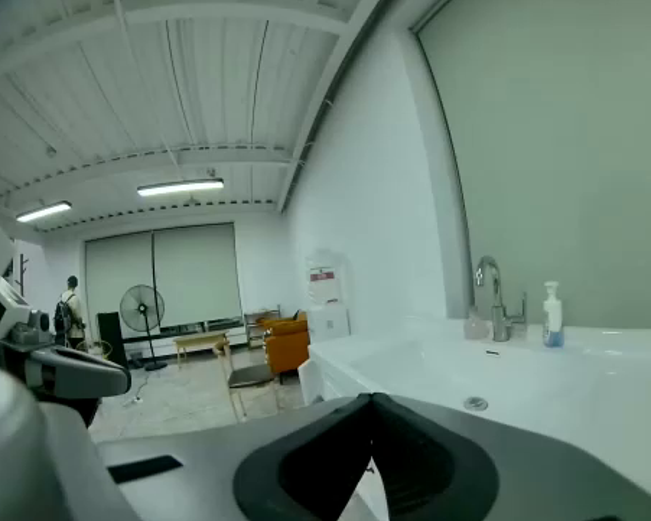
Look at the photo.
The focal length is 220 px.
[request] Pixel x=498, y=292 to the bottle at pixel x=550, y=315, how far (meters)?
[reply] 0.167 m
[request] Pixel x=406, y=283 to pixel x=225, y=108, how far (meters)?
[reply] 2.568 m
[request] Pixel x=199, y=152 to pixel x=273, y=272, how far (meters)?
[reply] 2.667 m
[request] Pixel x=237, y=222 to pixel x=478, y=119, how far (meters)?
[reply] 4.697 m
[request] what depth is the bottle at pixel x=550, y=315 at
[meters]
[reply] 0.345 m
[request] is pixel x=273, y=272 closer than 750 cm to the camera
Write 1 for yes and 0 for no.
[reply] 1
